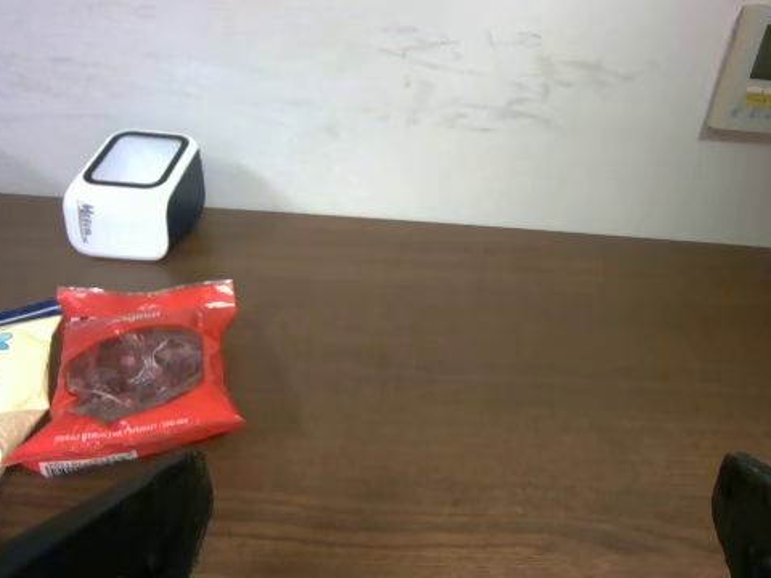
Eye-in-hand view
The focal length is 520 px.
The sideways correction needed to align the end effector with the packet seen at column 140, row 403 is 18.0 cm to the left.
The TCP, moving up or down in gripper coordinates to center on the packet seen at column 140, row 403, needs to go 10.9 cm down.
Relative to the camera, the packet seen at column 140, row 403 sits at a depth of 29.1 cm.
